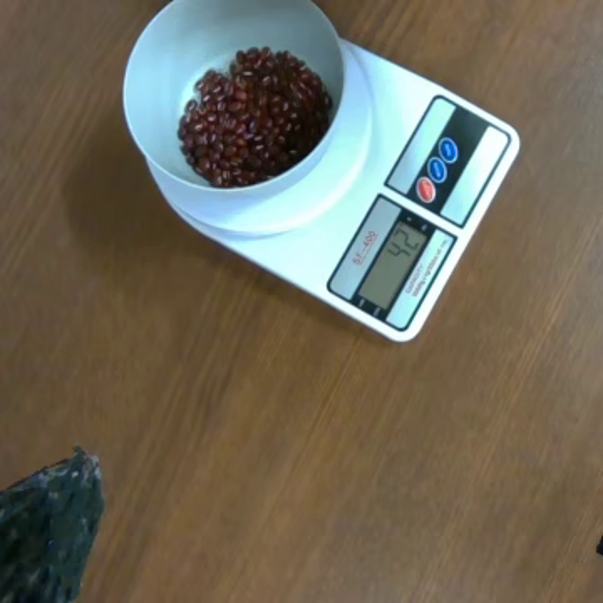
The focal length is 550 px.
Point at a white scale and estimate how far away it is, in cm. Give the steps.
Position in the image: (404, 181)
Edge pixels: (274, 272), (391, 62)
Size in the image = sqrt((391 - 274)^2 + (272 - 62)^2) = 240 px
Actual size ≈ 15.4 cm
Distance from the camera = focal length * actual size / size in the image = 550 * 15.4 / 240 = 35.3 cm
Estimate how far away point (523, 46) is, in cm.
36.5
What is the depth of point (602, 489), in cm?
32.3
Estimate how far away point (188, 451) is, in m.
0.346
